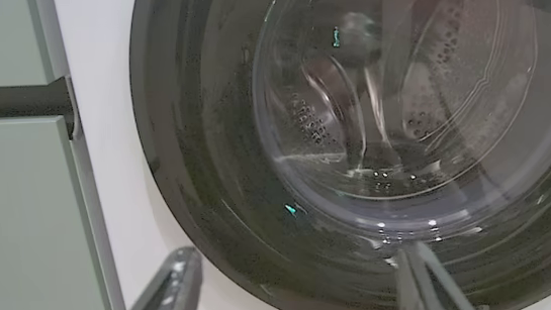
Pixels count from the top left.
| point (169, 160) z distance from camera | 43.5 centimetres |
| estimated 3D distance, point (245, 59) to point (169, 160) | 10.8 centimetres |
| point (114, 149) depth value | 45.9 centimetres |
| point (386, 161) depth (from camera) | 49.0 centimetres |
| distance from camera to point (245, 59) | 42.3 centimetres |
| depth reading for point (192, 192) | 44.7 centimetres |
